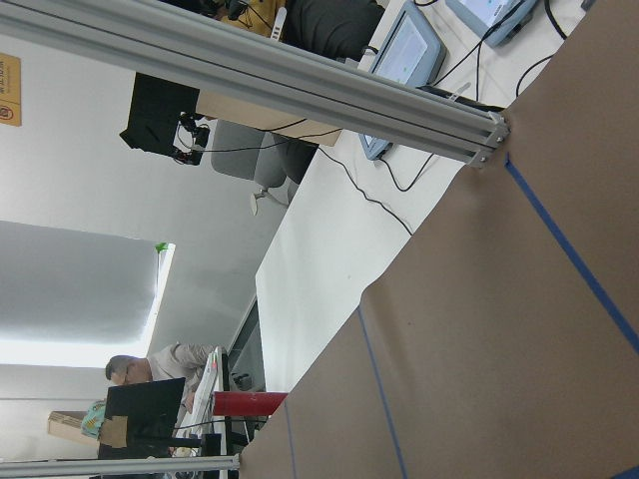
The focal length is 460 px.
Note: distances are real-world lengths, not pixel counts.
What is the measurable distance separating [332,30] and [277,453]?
113.8 cm

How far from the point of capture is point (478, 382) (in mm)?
568

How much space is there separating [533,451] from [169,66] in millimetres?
538

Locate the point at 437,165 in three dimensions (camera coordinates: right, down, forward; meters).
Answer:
(0.221, -0.138, 0.873)

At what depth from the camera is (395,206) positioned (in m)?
0.99

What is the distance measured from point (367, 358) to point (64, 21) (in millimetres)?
646

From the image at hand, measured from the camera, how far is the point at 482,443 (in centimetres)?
54.8

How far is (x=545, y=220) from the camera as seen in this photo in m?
0.51

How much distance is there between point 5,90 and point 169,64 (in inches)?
98.33

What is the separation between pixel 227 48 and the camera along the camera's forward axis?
0.43m

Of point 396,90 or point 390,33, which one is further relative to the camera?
point 390,33

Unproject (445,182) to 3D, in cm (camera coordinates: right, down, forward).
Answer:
(23.0, -10.3, 84.9)

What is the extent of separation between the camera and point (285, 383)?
4.602ft

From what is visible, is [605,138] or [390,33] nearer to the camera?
[605,138]

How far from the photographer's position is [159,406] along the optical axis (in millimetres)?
2043

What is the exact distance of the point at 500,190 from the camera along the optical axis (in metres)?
0.58

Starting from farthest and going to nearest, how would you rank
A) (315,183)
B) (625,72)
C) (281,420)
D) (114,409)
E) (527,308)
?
(114,409) > (315,183) > (281,420) > (527,308) > (625,72)

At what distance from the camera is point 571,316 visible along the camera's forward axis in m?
0.47

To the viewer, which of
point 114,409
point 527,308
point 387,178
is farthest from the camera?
point 114,409

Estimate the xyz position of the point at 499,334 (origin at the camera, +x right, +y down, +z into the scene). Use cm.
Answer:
(21.3, 11.5, 54.9)

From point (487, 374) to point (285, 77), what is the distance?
41.4 cm

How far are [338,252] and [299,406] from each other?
39.0 centimetres

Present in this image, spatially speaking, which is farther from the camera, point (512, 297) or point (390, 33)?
point (390, 33)
